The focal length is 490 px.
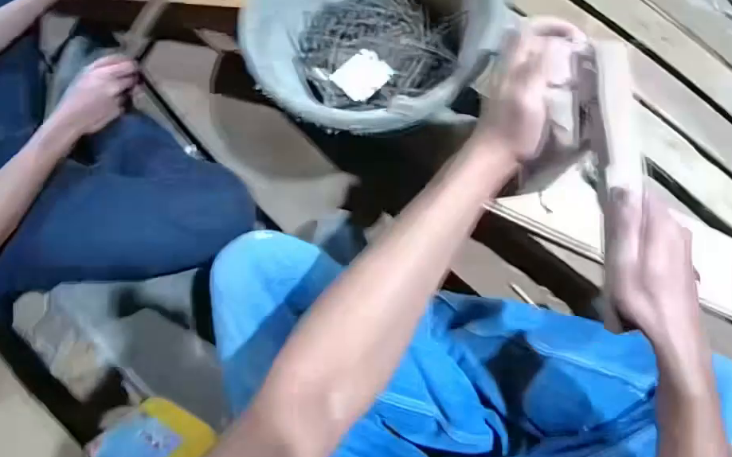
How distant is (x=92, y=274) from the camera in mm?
612

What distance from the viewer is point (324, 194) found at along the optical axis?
668 millimetres

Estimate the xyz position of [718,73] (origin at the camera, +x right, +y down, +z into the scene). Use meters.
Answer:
(0.560, -0.236, 0.607)

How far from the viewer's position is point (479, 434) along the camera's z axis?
0.51 m

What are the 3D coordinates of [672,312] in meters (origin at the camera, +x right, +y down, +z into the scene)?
(0.205, 0.066, 0.286)

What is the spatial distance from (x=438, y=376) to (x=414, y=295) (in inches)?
8.88

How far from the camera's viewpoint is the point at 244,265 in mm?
454

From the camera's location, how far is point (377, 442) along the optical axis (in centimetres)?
48.9

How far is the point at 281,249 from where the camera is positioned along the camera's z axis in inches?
18.89

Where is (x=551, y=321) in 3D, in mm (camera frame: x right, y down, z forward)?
(211, 114, 536)

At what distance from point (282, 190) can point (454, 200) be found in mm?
366

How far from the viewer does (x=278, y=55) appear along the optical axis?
540mm

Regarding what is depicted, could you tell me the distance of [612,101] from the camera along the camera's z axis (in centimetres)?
32.9

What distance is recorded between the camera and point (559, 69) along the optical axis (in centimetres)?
36.1
